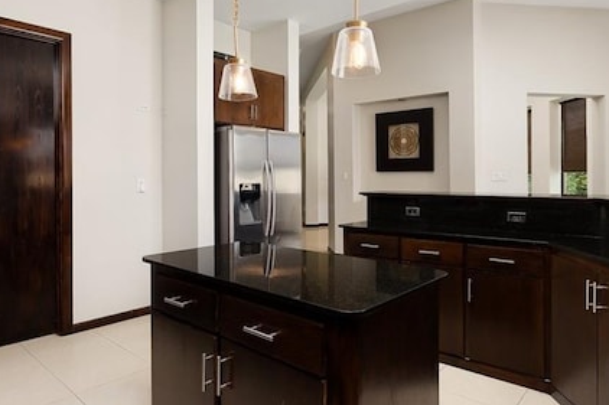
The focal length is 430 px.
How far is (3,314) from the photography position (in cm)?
342

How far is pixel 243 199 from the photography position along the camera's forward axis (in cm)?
412

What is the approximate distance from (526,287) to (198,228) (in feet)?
8.57

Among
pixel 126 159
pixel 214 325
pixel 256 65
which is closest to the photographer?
pixel 214 325

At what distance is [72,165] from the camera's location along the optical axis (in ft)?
11.9

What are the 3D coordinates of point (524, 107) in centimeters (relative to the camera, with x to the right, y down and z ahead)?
(276, -120, 537)

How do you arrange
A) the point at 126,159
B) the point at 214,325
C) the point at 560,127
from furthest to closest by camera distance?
the point at 560,127 > the point at 126,159 > the point at 214,325

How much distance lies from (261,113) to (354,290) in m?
3.32

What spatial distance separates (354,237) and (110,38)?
9.15ft

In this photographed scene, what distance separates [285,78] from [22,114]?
101 inches

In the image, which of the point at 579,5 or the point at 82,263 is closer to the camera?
the point at 82,263

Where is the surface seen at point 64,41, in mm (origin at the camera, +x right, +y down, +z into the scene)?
(-1985, -1339, 3526)

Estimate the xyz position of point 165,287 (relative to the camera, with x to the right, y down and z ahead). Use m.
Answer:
(-0.61, 0.37, 1.92)

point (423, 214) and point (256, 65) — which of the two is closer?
point (423, 214)

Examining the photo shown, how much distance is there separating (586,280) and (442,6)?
164 inches

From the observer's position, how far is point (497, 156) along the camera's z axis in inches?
211

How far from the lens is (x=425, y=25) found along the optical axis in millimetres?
5434

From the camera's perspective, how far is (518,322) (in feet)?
8.72

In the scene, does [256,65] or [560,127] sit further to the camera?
[560,127]

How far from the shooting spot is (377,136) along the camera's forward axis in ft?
20.5

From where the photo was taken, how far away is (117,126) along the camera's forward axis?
390cm

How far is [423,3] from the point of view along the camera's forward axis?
5238 mm

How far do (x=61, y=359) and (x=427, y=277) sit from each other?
2834 millimetres
